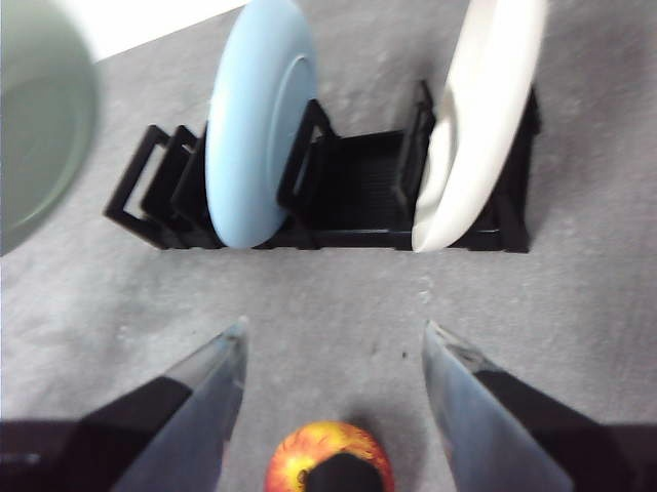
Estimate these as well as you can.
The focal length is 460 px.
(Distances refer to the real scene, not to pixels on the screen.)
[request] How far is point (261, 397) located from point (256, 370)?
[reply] 2.4 cm.
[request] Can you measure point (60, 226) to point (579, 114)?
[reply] 67.0 cm.
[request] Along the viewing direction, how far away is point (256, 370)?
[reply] 39.0 cm.
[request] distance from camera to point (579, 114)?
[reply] 35.8 cm.
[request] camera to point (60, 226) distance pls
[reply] 67.3 cm.
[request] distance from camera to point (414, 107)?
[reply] 34.7 cm.
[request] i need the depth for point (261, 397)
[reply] 37.5 cm.
